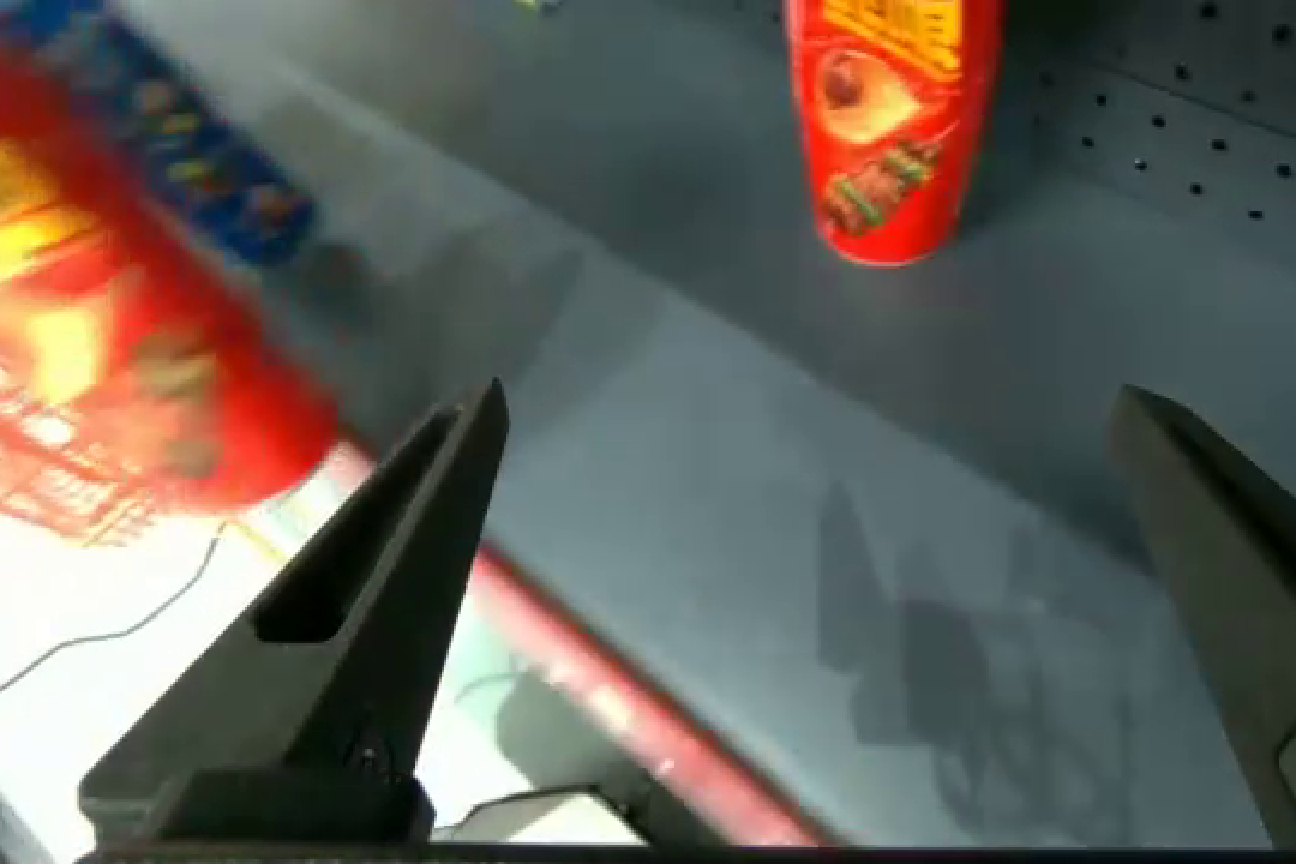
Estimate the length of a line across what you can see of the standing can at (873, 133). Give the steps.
Physical size ~ 6.7 cm
Edge pixels: (802, 133), (982, 133)
Size in pixels = 982 - 802 = 180 px
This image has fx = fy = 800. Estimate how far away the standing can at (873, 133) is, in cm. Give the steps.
Depth = focal length * physical size / size in pixels = 800 * 6.7 / 180 = 29.8 cm
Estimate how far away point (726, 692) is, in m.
0.294
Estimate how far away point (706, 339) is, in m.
0.360
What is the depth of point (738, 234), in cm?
38.2
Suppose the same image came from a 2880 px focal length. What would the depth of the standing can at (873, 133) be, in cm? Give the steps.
Depth = focal length * physical size / size in pixels = 2880 * 6.7 / 180 = 107.2 cm
